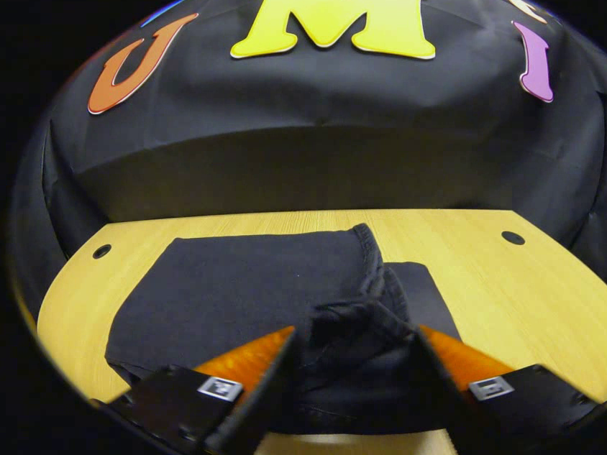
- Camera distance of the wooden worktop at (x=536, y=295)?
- Roughly 0.180 meters from the viewpoint.
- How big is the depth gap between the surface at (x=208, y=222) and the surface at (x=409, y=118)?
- It's 0.116 meters farther away.
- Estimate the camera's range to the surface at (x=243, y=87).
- Estimated at 0.304 meters.
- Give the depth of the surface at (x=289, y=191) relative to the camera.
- Close to 0.407 meters.
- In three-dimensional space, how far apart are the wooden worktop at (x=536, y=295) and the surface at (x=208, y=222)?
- 0.573 meters
